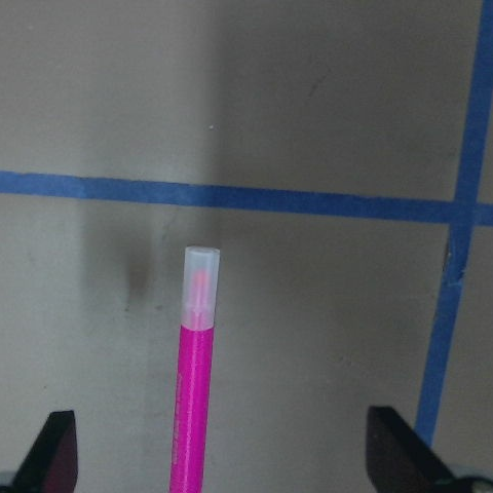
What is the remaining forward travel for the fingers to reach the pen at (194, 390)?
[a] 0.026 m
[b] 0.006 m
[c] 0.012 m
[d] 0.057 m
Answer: d
